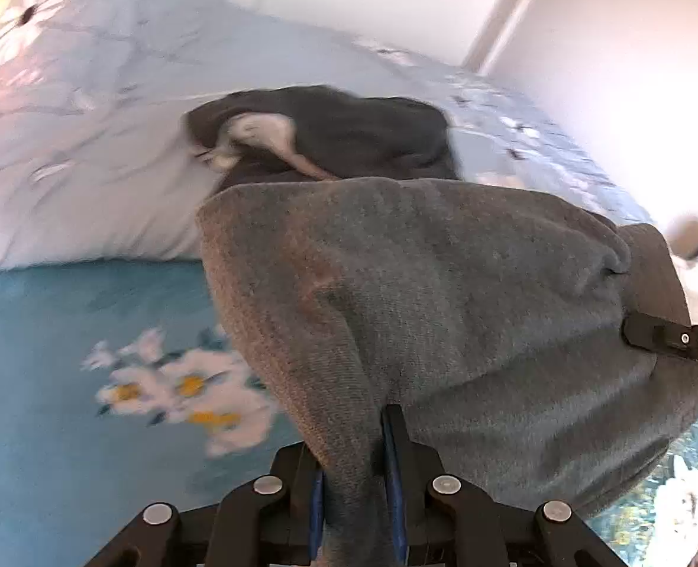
Prompt: If you stretched a string from pixel 162,304 straight to pixel 478,61, how long would it be (inches)? Digits only.
Response: 72.0

Prompt: Is pixel 478,61 nearer the camera than pixel 162,304, or is it the reverse?
Response: pixel 162,304

Prompt: Please tell me the depth of pixel 332,163 as seen from the camera. Give it in inches. Digits only.
Response: 17.8

Prompt: What's the z-distance of pixel 469,112 from the camera (inches)? Digits only.
Response: 37.0

